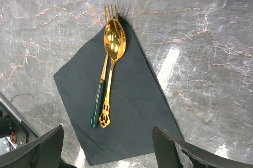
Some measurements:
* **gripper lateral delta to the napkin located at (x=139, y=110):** right 4.5 centimeters
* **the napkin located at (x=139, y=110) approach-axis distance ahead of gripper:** 7.6 centimeters
